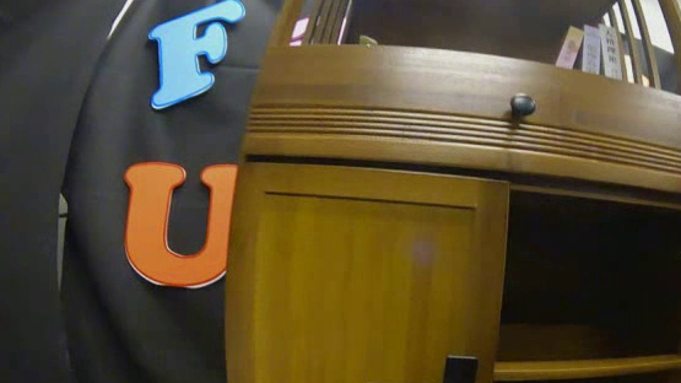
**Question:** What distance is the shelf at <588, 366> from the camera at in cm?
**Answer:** Estimated at 30.4 centimeters.

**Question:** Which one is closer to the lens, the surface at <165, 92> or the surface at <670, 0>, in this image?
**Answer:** The nearer one is the surface at <670, 0>.

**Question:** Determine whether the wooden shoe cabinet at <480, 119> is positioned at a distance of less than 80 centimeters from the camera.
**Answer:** Yep.

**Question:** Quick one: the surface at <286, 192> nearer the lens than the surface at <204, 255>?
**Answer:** Yep.

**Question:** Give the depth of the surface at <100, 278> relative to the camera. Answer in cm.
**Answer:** Approximately 78.7 centimeters.

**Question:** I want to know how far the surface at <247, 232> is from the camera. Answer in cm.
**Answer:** Somewhere near 36.8 centimeters.

